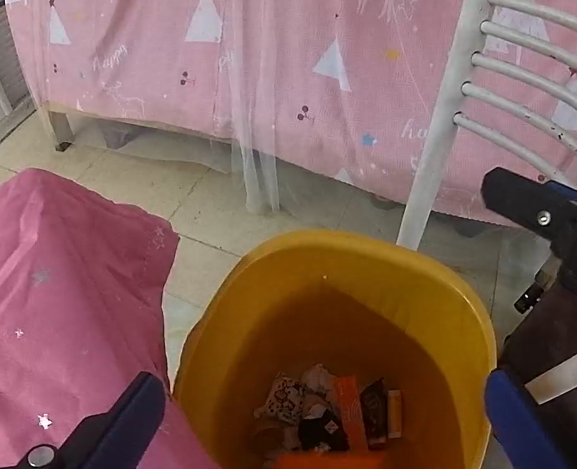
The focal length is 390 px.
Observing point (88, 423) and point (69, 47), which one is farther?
point (69, 47)

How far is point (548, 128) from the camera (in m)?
0.292

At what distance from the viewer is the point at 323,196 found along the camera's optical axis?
1232 mm

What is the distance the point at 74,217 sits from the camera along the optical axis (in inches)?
8.50

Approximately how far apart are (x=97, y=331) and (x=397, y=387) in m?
0.358

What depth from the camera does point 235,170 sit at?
1112 millimetres

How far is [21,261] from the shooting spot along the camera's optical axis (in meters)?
0.170

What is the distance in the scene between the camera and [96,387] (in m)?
0.132

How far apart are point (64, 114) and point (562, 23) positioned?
5.686ft

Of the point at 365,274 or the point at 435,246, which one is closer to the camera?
the point at 365,274

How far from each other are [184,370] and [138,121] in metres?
1.078

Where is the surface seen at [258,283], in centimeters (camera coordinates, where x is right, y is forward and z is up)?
(-2.5, 32.1, -4.0)

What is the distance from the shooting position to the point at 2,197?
7.97 inches

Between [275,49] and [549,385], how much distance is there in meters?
0.859

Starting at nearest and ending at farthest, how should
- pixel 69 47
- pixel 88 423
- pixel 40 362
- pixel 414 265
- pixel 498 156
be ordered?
pixel 88 423, pixel 40 362, pixel 414 265, pixel 498 156, pixel 69 47

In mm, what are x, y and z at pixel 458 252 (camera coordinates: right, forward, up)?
(509, 1088, -49)

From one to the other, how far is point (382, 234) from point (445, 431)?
881 millimetres

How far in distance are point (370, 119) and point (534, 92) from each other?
381 mm

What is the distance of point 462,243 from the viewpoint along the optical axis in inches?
43.47

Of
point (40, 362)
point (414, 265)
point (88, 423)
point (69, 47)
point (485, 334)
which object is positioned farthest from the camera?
point (69, 47)

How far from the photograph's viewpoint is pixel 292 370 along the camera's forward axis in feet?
1.457

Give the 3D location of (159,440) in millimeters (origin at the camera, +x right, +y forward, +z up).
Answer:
(-49, 123, -74)

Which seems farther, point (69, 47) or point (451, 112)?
point (69, 47)
